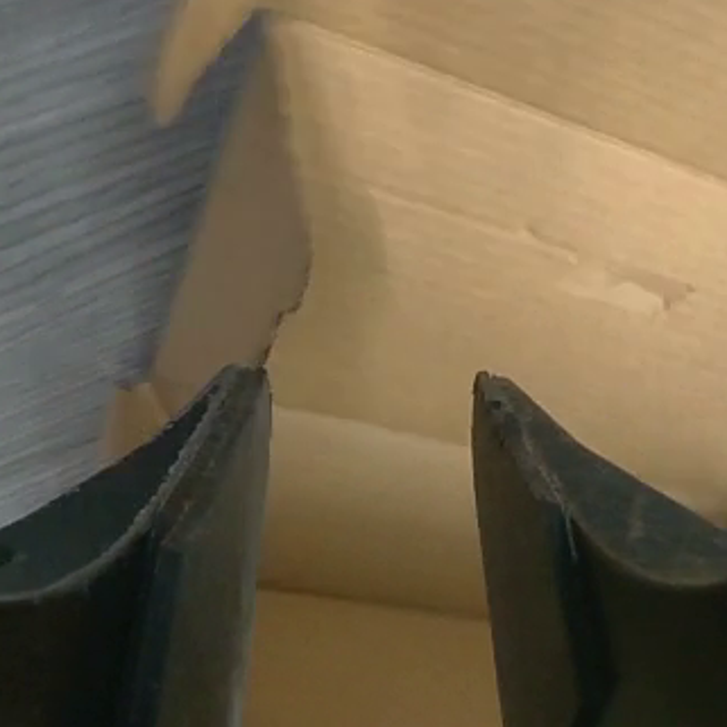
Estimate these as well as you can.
To grasp the cardboard at 576,139, the jaws have to slide right.
Measured from the camera, the cardboard at 576,139 is 172mm away.
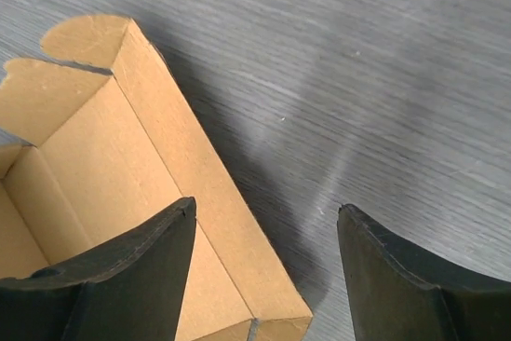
To grasp the cardboard at 118,139, the jaws have to slide left.
Measured from the camera, the cardboard at 118,139 is 230mm away.
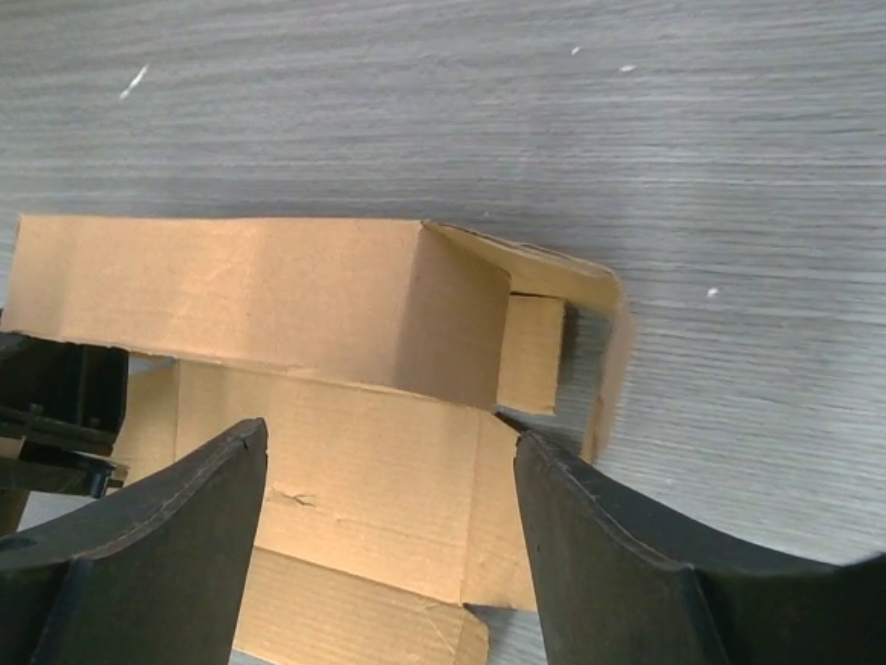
Measured from the camera, the cardboard at 375,337 is 165mm away.
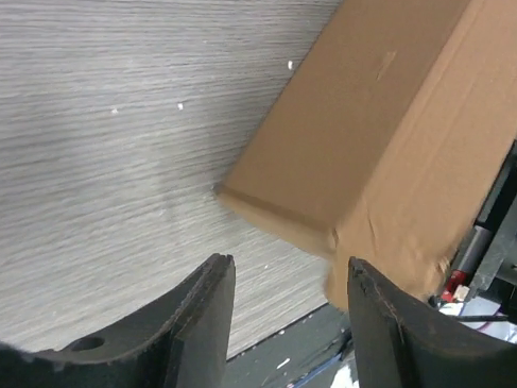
Measured from the camera, the cardboard at 373,159 is 203mm away.
